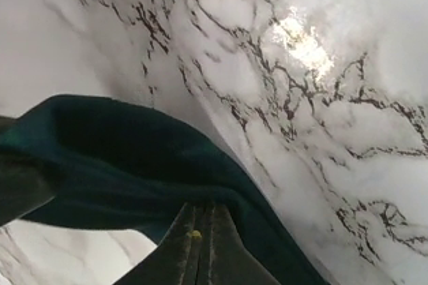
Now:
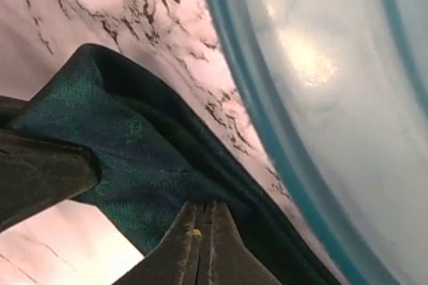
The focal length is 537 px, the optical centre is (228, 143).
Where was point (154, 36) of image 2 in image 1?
[291, 132]
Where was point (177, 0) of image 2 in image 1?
[327, 103]
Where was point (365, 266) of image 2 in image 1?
out of view
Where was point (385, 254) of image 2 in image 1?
out of view
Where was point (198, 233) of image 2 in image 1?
on the gripper
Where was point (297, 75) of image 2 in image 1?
out of view
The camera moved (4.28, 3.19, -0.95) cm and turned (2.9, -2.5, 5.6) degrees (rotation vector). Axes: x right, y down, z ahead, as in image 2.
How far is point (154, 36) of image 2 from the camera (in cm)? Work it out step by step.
In image 1: (291, 132)
Lens distortion: small
Corrected for the turn = (291, 132) rotated by (-2.9, 2.5, -5.6) degrees = (315, 152)
Parallax in x = 315 - 154 = 161 px
Pixels from centre = 315 - 228 = 87 px
Depth = (focal length * move right - pixels from centre * move ahead) / parallax = (537 * 4.28 - 87 * (-0.95)) / 161 = (2298.36 - (-82.65)) / 161 = 2381.01 / 161 = 14.8 cm
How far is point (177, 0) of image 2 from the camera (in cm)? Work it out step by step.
In image 1: (327, 103)
Lens distortion: small
Corrected for the turn = (327, 103) rotated by (-2.9, 2.5, -5.6) degrees = (348, 119)
Parallax in x = 348 - 177 = 171 px
Pixels from centre = 348 - 228 = 120 px
Depth = (focal length * move right - pixels from centre * move ahead) / parallax = (537 * 4.28 - 120 * (-0.95)) / 171 = (2298.36 - (-114)) / 171 = 2412.36 / 171 = 14.1 cm
